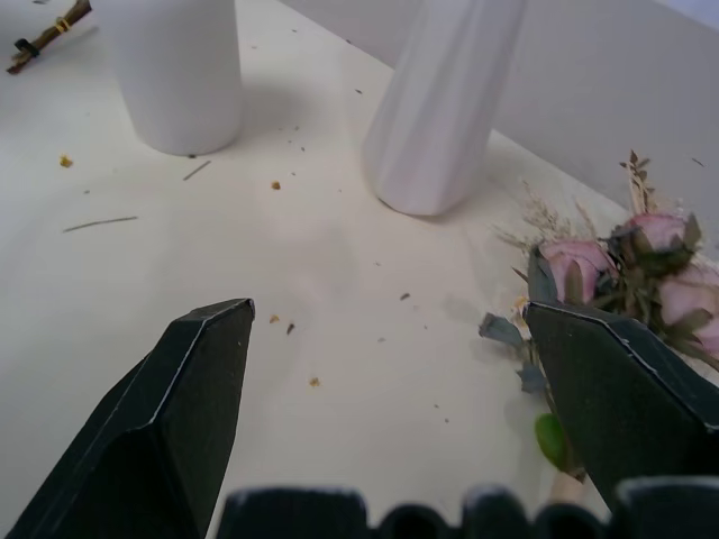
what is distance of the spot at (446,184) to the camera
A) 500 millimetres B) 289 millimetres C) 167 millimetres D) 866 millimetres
B
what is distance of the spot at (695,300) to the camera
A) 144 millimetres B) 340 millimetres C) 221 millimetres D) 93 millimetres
C
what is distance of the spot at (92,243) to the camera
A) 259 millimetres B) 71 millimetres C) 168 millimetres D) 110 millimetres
A
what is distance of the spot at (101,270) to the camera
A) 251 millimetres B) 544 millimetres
A
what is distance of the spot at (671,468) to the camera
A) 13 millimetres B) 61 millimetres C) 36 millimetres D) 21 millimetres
B
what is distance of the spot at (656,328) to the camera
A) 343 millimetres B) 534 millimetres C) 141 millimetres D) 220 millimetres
D
